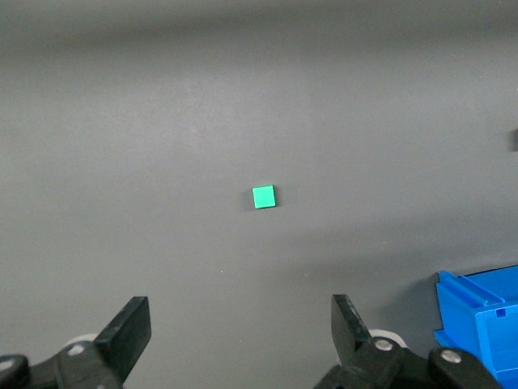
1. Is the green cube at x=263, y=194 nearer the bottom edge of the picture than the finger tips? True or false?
False.
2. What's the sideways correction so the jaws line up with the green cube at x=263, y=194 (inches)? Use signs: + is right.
+0.5
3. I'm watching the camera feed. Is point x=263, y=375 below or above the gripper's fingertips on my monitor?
Below.
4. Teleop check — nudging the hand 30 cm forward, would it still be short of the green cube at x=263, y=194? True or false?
True.
